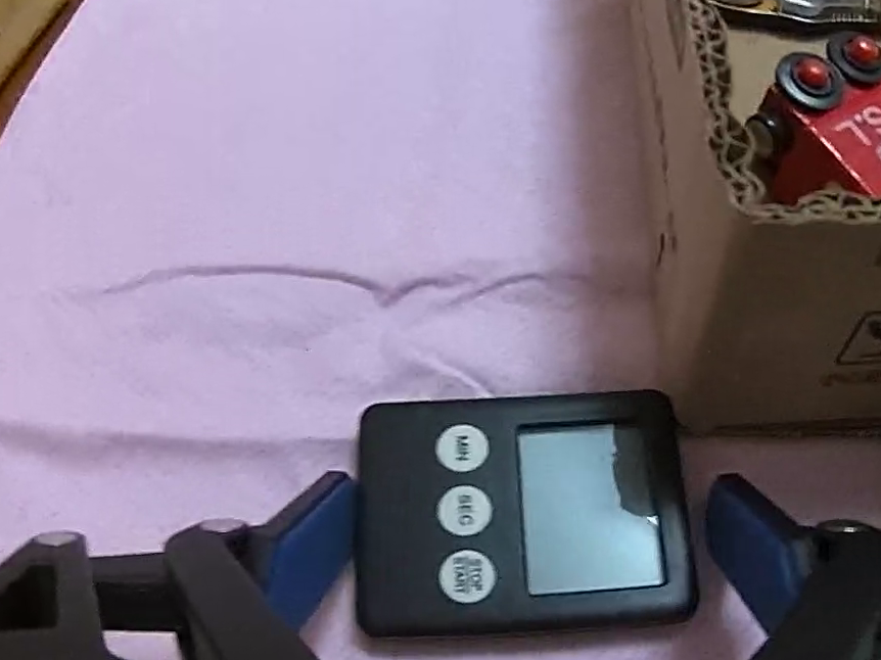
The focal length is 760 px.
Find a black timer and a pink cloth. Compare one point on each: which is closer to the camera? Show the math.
Black timer: pixel (519, 513), depth ≈ 14.6 cm
Pink cloth: pixel (320, 162), depth ≈ 21.6 cm
Comparison: 14.6 < 21.6
Closer to the camera: black timer
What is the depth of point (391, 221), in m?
0.20
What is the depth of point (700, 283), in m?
0.13
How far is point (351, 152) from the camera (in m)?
0.22
